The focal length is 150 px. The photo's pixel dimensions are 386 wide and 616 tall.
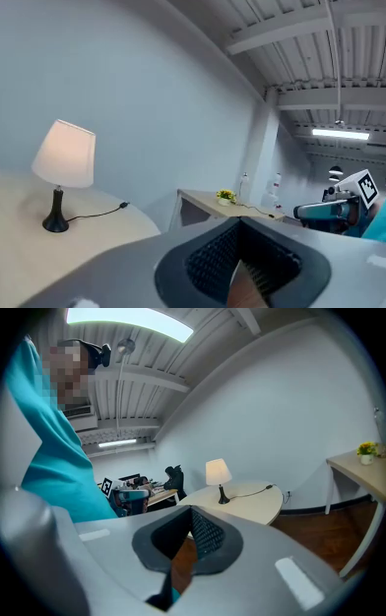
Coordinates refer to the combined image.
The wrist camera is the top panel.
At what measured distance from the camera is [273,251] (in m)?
0.07

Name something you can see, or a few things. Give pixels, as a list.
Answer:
- lamp [63, 158]

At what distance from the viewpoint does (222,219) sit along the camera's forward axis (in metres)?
0.10

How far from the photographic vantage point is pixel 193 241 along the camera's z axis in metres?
0.07

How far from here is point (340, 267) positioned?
34 millimetres

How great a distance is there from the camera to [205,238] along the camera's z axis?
78 mm

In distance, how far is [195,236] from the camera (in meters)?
0.08

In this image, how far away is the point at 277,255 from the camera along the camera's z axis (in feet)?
0.20
